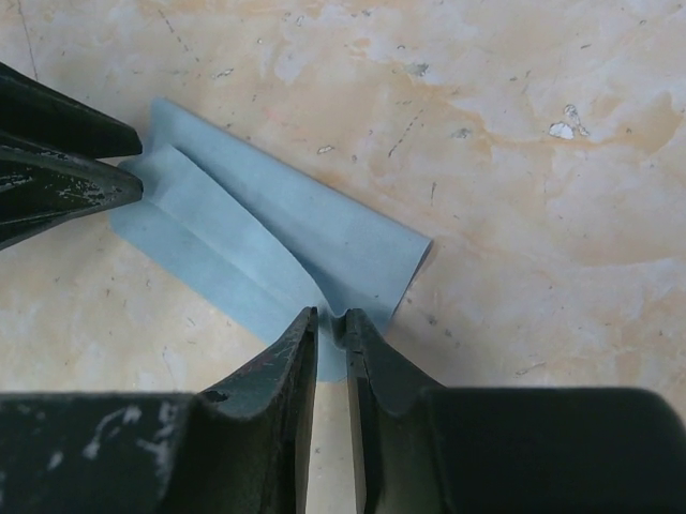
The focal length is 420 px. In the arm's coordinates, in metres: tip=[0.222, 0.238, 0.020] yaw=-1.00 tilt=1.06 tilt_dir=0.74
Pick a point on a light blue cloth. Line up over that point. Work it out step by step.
Light blue cloth: pixel (258, 236)
Going straight down, the gripper lands at: (335, 317)
Offset right in the picture ≈ -0.032 m
Offset up in the picture ≈ 0.032 m
Picture right, in the arm's axes = (cos(yaw), sin(yaw)) = (cos(-1.00), sin(-1.00)) = (0.540, -0.841)
Picture up, in the arm's axes = (-sin(yaw), cos(yaw)) = (0.841, 0.540)
Move = offset right * picture right + offset up * picture up = -0.032 * (0.540, -0.841) + 0.032 * (0.841, 0.540) = (0.010, 0.044) m
New position = tip + move = (0.222, 0.238) + (0.010, 0.044) = (0.232, 0.282) m
Length of the move = sqrt(0.010^2 + 0.044^2) = 0.045 m
Lined up before moving (within 0.02 m)? 0.045 >= 0.02, so no
